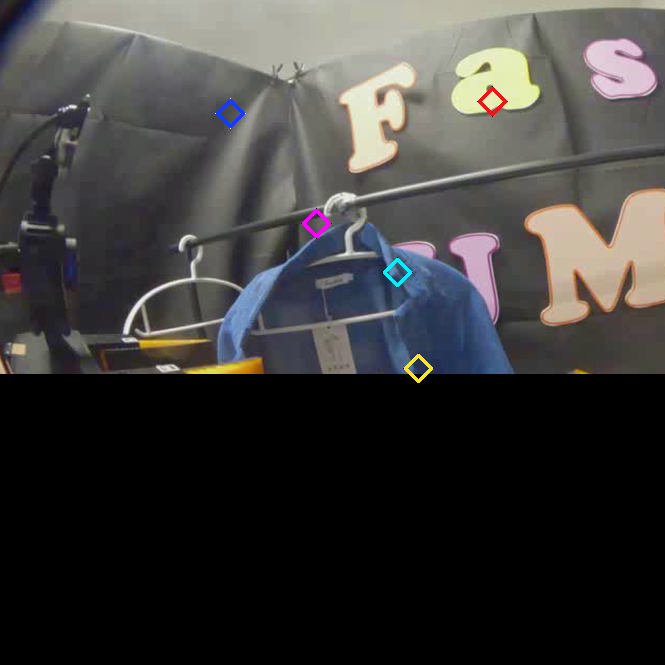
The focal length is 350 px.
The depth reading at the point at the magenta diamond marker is 1031 mm.
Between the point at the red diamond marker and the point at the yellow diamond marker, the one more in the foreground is the point at the yellow diamond marker.
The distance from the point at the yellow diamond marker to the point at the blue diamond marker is 912 mm.
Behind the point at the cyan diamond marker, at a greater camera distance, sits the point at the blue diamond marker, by 579 mm.
